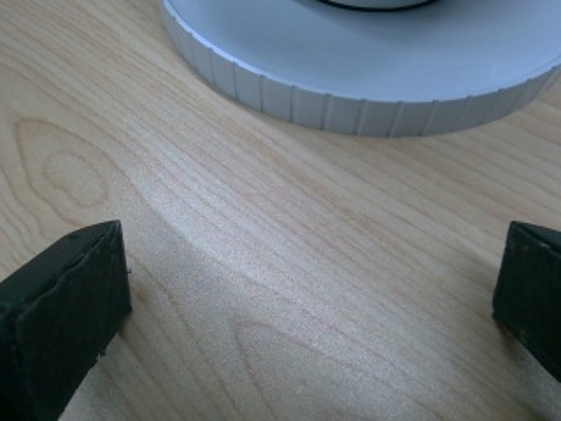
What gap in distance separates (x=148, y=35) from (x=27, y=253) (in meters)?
0.088

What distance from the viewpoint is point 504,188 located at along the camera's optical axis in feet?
0.361

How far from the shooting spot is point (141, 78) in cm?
13.0

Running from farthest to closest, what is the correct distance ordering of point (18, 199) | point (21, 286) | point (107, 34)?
point (107, 34) > point (18, 199) > point (21, 286)

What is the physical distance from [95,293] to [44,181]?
0.195 feet

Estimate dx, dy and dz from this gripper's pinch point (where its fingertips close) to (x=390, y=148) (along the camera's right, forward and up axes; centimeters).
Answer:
(2.6, 0.4, 2.5)

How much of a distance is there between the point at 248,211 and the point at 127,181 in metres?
0.037

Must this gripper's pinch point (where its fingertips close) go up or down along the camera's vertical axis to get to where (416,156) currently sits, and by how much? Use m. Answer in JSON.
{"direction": "up", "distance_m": 0.023}

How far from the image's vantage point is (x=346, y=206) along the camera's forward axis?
0.107 m

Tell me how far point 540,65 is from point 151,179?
4.73 inches

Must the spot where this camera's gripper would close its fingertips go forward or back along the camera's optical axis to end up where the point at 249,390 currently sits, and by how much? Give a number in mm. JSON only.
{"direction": "back", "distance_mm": 26}

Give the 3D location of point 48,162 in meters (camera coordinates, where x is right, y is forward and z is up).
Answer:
(-0.071, 0.115, 0.015)

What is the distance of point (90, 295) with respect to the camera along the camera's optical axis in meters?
0.068

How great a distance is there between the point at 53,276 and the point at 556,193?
126 mm

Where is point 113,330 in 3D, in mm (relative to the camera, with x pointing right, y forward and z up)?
(-35, 79, -25)

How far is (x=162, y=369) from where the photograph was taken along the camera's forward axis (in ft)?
0.289

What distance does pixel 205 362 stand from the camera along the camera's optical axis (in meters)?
0.089

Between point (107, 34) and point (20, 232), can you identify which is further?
point (107, 34)

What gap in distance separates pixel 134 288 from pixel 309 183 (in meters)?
0.055

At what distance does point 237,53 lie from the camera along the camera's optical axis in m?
0.116

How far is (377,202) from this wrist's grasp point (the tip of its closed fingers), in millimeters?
22

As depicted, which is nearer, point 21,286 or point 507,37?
point 21,286

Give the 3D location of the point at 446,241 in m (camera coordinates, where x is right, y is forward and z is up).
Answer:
(0.044, 0.103, -0.008)

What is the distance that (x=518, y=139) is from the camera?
118 mm

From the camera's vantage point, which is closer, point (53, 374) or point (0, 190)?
point (53, 374)

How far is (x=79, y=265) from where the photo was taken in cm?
6.6

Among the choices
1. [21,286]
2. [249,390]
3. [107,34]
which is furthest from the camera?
[107,34]
